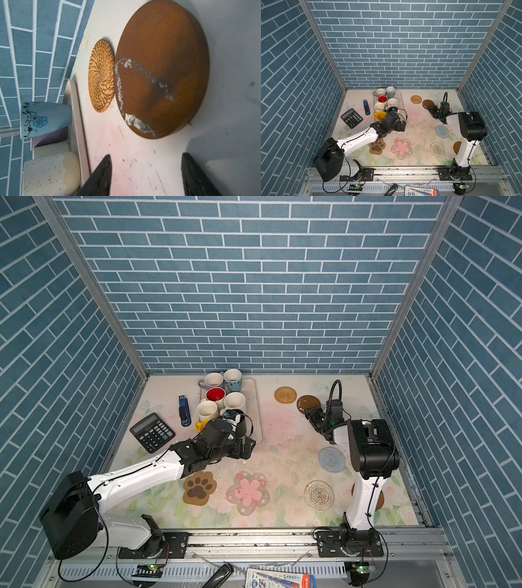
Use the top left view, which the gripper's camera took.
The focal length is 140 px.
**Forward distance along the approach axis, fingertips to the scratched brown coaster at 162,67? (in millimetres)**
33 mm

**How far must the arm move sideways so the gripper is aligned with the scratched brown coaster at 162,67? (in millimetres)**
right 14 mm

**For the gripper to line up with the scratched brown coaster at 162,67, what vertical move in the gripper's frame is needed? (in millimetres)**
up 52 mm

